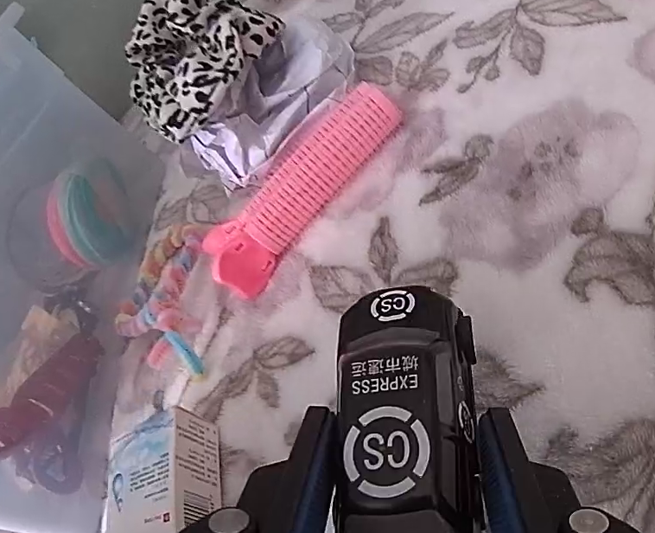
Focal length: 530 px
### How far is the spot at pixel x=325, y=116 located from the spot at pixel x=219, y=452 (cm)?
around 14 centimetres

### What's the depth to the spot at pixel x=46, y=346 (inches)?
around 9 inches

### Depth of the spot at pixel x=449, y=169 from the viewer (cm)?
around 19 centimetres

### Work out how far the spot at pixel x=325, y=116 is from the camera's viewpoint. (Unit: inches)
around 9 inches

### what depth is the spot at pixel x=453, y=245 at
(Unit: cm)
around 17 centimetres

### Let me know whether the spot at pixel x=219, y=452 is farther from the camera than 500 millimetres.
no

